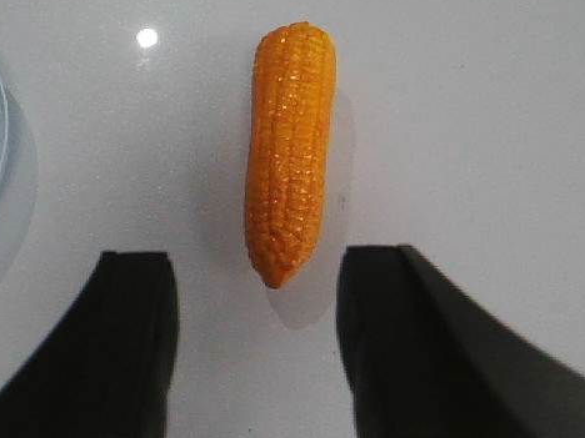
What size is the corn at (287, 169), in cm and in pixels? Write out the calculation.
True size ≈ 13.5 cm
Edge pixels: (280, 285), (298, 23)
Size in the image = √((298 - 280)² + (285 - 23)²) = 263 px
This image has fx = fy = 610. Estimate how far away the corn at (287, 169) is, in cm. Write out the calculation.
Depth = focal length × true size / size in the image = 610 × 13.5 / 263 = 31.3 cm
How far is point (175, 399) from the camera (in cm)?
29.8
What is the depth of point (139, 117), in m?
0.356
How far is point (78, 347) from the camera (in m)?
0.087
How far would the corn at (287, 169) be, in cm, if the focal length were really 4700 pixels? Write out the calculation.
Depth = focal length × true size / size in the image = 4700 × 13.5 / 263 = 241.3 cm
